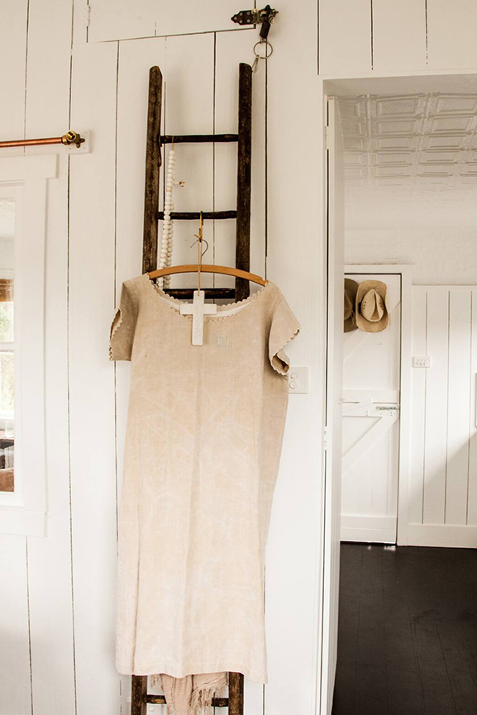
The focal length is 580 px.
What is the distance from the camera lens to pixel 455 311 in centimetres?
412

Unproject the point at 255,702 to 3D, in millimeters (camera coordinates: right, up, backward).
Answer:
(55, -1071, -1781)

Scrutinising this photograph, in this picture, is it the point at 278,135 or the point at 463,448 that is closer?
the point at 278,135

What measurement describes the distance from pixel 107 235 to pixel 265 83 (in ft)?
2.21

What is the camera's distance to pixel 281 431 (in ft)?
5.30

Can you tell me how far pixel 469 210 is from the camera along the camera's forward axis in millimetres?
3769

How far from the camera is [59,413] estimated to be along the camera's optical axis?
1894mm

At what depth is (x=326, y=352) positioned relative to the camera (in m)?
1.86

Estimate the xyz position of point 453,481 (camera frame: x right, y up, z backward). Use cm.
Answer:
(155, -90, -410)

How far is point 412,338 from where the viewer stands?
4145 millimetres

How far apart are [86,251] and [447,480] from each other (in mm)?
3246

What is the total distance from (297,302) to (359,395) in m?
2.57

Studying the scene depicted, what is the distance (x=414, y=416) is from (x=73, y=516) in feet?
9.50

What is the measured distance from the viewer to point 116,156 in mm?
1842

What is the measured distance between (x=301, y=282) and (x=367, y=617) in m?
2.13

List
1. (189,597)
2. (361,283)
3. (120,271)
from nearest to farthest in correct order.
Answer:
(189,597) → (120,271) → (361,283)

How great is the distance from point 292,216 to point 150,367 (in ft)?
2.05

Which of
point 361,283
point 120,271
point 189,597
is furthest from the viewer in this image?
point 361,283

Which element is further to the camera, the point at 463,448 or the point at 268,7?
the point at 463,448

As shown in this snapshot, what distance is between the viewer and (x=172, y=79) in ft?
5.93

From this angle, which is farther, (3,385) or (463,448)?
(463,448)

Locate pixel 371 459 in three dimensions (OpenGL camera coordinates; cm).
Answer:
(98, -75, -418)

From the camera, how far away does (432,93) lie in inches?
80.0
